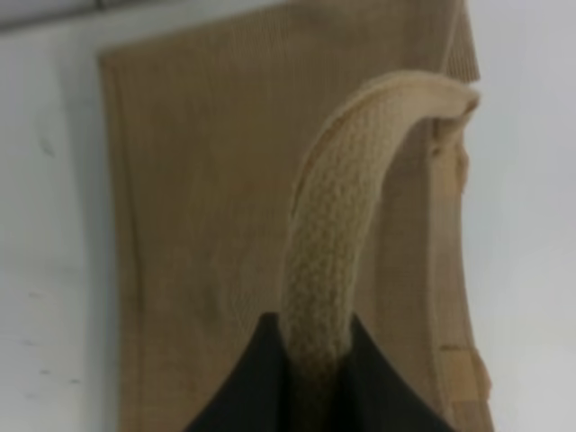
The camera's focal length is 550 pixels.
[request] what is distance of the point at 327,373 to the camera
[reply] 3.4 inches
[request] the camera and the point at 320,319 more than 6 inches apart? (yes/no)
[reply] no
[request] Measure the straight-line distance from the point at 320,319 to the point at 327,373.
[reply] 0.3 inches
